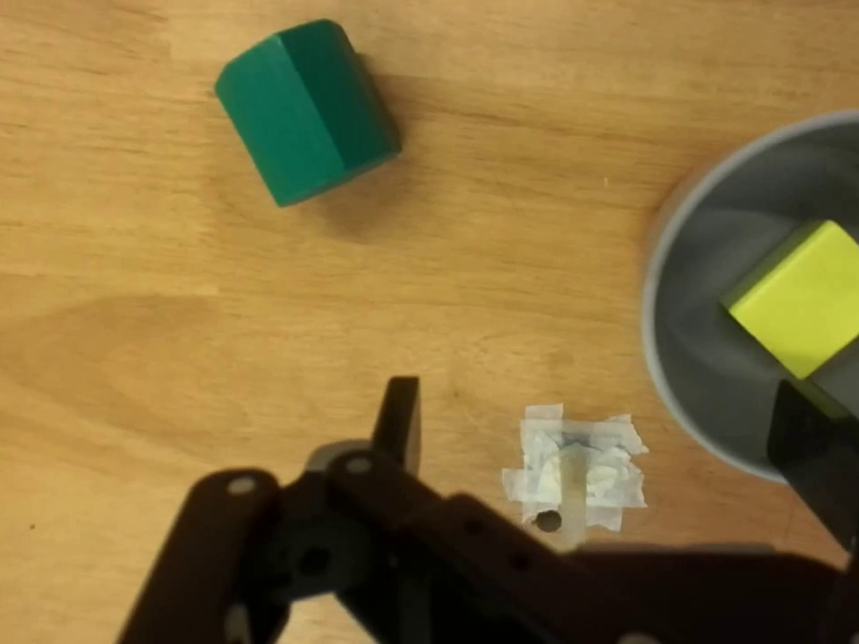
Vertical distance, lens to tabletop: 20.9 centimeters
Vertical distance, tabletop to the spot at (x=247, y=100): 3.7 centimeters
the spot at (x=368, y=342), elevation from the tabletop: 0.0 centimeters
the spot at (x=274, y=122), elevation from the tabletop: 3.8 centimeters
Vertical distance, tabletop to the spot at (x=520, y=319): 0.0 centimeters
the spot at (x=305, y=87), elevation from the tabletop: 3.7 centimeters
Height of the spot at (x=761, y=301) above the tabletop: 2.7 centimeters
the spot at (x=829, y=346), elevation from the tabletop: 2.7 centimeters
